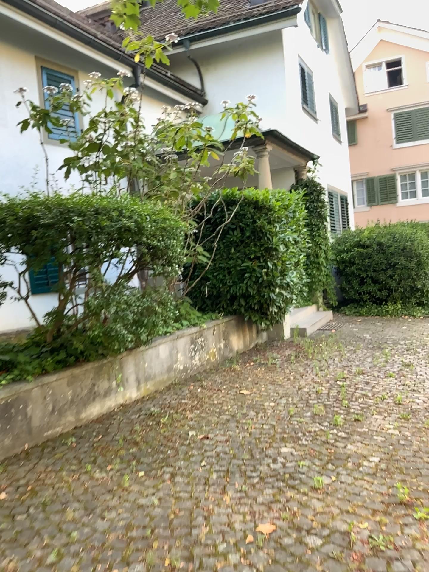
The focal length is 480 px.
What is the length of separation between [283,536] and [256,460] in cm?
93

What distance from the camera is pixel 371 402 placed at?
442 centimetres

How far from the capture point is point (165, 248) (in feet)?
14.6

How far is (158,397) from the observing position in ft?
15.7

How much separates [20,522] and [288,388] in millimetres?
3025

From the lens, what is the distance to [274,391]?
489cm

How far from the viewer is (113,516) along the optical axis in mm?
2557

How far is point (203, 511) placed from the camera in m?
2.57

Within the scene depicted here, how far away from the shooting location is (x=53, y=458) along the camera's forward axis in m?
3.37

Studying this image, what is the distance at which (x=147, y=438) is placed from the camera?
3.72 metres

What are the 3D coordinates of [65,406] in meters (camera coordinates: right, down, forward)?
(-1.25, 1.07, 4.03)

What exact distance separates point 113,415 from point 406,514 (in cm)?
264

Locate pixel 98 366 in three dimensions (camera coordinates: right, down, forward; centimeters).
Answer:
(-107, 80, 443)

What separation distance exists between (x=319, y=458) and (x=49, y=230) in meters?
2.60

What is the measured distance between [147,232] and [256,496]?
2325 mm

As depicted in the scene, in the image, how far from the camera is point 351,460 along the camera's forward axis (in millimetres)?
3199

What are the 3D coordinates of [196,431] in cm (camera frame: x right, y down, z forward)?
(-14, 122, 384)
